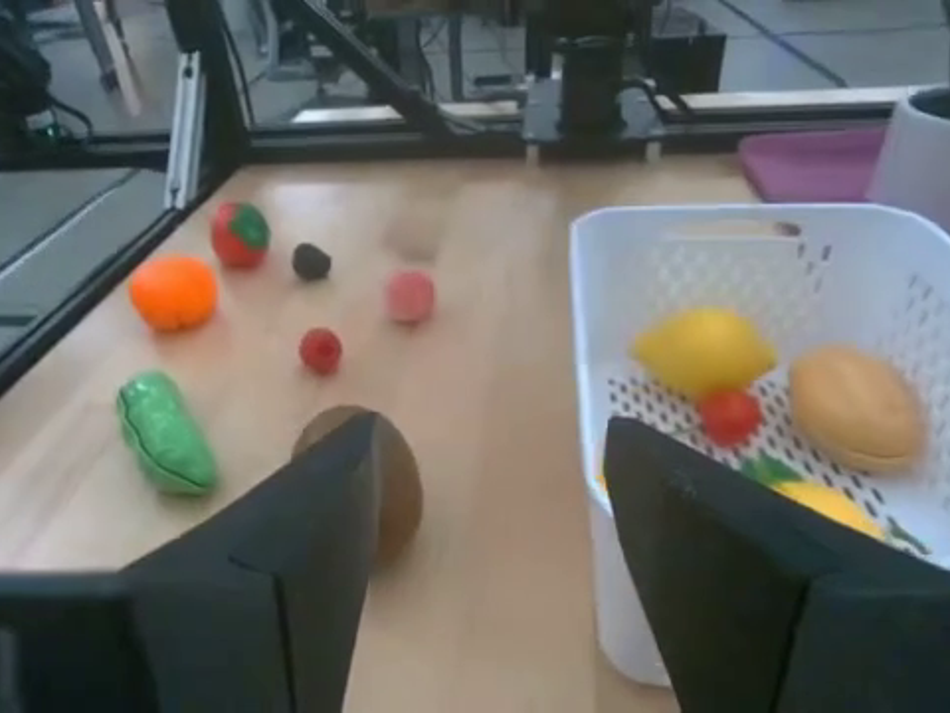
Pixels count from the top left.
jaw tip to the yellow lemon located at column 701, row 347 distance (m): 0.215
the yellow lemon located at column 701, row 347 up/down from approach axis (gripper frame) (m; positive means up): -0.045
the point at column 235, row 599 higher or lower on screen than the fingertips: lower
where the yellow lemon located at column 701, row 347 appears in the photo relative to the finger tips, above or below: above
